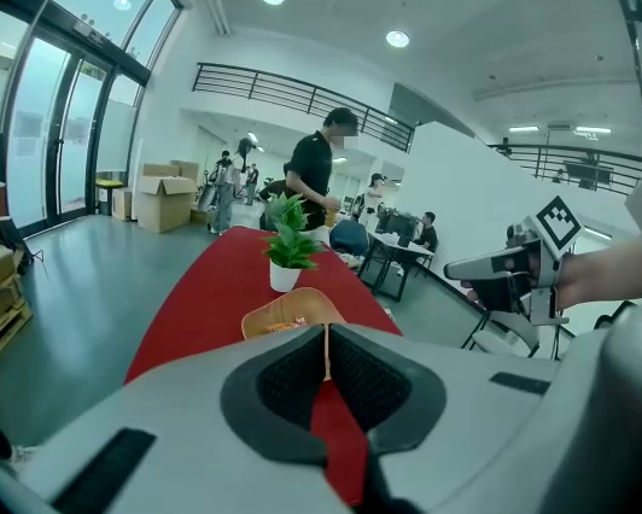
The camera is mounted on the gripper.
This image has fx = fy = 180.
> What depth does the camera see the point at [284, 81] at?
It's about 324 cm away.
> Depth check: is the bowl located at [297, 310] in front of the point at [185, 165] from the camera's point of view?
Yes
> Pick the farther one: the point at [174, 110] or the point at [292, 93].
The point at [292, 93] is further away.
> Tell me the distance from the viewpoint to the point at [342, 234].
That's 196 cm.
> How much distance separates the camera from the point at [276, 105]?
I'd estimate 342 cm.
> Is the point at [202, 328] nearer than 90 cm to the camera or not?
Yes
